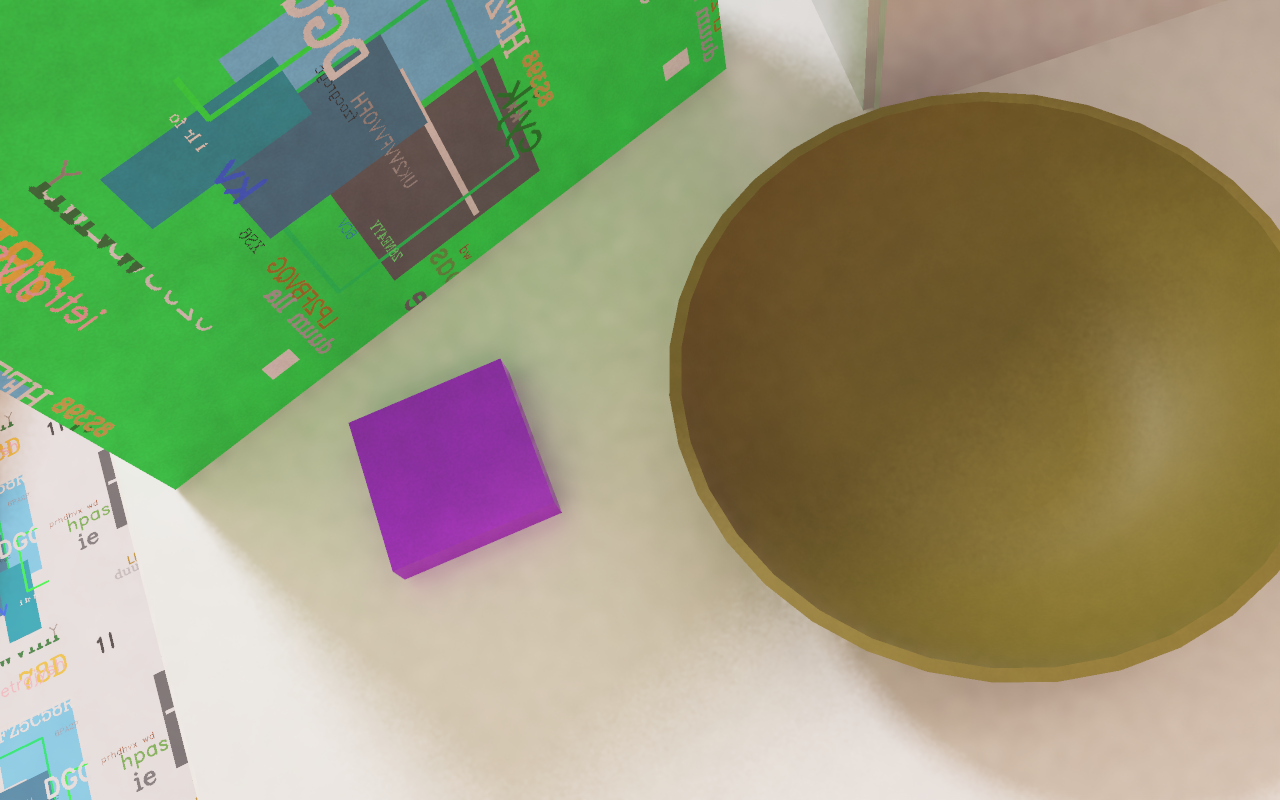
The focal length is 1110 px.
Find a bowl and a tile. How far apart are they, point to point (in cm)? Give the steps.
Bowl: at (990, 386), depth ≈ 29.8 cm
Tile: at (452, 469), depth ≈ 30.7 cm
Difference in the image plane ≈ 14.8 cm
Depth difference = 30.7 - 29.8 = 0.9 cm
Straight-line distance = sqrt(difference in the image plane^2 + depth difference^2) = sqrt(14.8^2 + 0.9^2) = 14.8 cm
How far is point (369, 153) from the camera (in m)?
0.281
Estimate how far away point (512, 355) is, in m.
0.329
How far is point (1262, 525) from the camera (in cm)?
24.5
